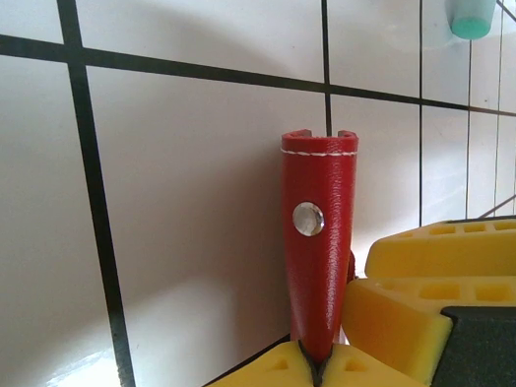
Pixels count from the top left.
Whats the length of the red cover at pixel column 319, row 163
45 millimeters
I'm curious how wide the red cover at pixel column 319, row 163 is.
13 millimeters
